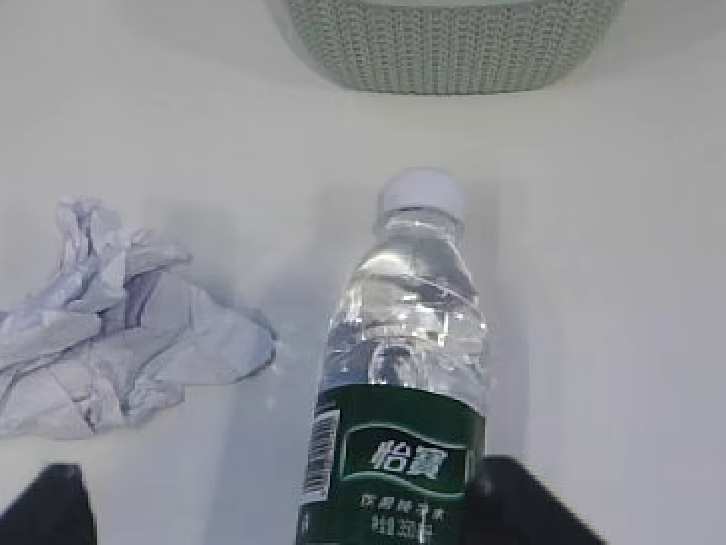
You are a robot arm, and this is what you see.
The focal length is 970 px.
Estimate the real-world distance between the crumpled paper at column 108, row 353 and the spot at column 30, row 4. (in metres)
0.213
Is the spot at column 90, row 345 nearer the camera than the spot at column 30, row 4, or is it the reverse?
spot at column 90, row 345
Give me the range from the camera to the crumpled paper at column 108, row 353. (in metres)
0.369
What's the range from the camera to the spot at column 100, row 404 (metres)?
0.369
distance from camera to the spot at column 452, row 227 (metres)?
0.372
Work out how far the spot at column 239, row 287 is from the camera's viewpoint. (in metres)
0.408
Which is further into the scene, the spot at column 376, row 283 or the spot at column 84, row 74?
spot at column 84, row 74
